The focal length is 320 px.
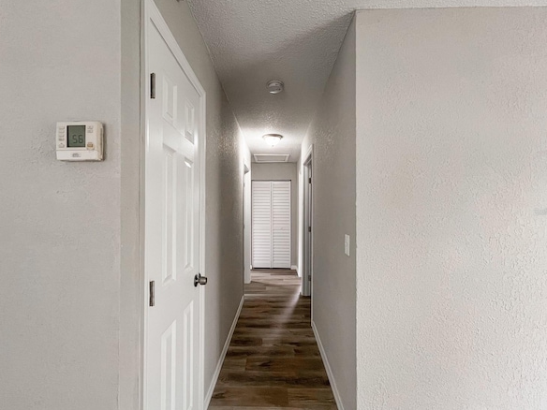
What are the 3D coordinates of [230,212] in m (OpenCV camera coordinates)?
(-0.41, 0.08, 3.04)

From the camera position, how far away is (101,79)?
91 cm

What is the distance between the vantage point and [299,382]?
7.41ft

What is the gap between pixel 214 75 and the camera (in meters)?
2.29

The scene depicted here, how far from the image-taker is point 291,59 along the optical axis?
7.10 feet

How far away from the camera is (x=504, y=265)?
5.07ft

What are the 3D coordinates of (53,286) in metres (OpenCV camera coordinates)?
(-0.64, 0.24, 0.91)

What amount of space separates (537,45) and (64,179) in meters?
2.12

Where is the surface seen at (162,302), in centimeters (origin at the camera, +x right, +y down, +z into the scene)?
(-42, 38, 120)

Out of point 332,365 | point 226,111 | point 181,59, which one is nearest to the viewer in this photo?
point 181,59

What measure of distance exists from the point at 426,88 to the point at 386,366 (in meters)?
1.38

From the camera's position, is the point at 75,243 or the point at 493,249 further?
the point at 493,249

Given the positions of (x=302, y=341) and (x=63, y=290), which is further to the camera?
(x=302, y=341)

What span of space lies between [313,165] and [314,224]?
2.02 feet

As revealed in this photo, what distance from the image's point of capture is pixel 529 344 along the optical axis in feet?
5.04

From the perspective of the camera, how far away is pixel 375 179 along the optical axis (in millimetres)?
1575

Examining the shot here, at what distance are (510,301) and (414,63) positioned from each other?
1256 millimetres

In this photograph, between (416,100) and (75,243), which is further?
(416,100)

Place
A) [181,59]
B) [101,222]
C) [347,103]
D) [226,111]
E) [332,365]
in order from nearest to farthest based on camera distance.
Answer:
1. [101,222]
2. [181,59]
3. [347,103]
4. [332,365]
5. [226,111]

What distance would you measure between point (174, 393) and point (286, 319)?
2319 millimetres

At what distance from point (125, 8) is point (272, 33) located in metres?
1.08

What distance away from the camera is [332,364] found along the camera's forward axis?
2199 mm

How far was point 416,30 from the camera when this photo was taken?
62.7 inches
